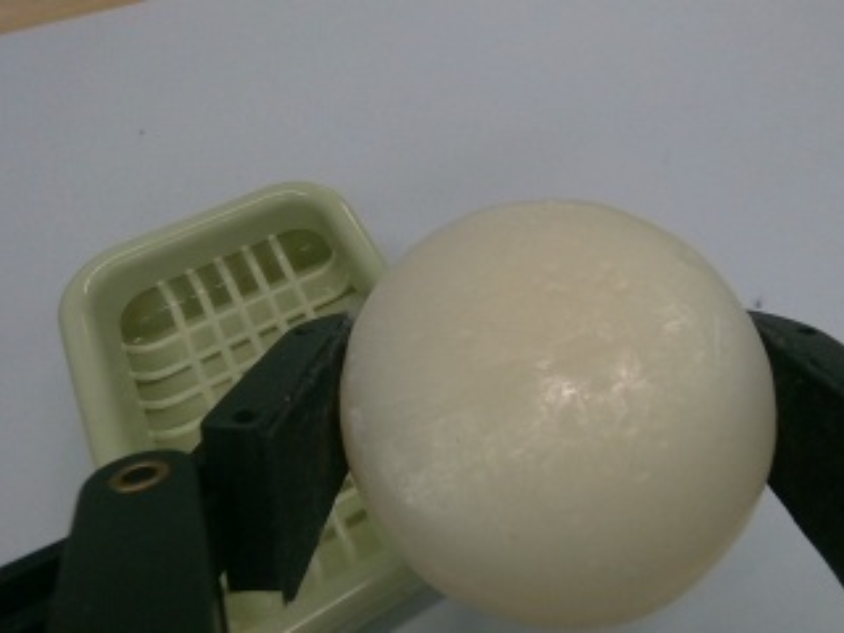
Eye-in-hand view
Question: Planning a pinch grasp on the cream-coloured ball: how wide is it?
Answer: About 60 mm, judging by the image.

